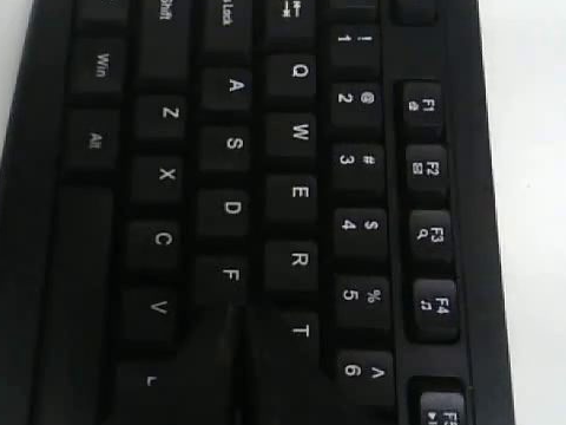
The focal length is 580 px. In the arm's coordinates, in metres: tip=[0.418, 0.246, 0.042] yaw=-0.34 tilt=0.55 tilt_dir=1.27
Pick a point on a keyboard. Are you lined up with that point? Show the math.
Keyboard: pixel (239, 131)
Going straight down, the gripper lands at: (238, 364)
Offset right in the picture ≈ -0.001 m
Offset up in the picture ≈ 0.065 m
Picture right, in the arm's axes = (cos(yaw), sin(yaw)) = (cos(-0.34), sin(-0.34)) = (0.943, -0.333)
Picture up, in the arm's axes = (-sin(yaw), cos(yaw)) = (0.333, 0.943)
Move = offset right * picture right + offset up * picture up = -0.001 * (0.943, -0.333) + 0.065 * (0.333, 0.943) = (0.021, 0.062) m
New position = tip + move = (0.418, 0.246) + (0.021, 0.062) = (0.439, 0.308) m
Length of the move = sqrt(0.021^2 + 0.062^2) = 0.065 m
Lined up (within 0.02 m)? 0.065 >= 0.02, so no
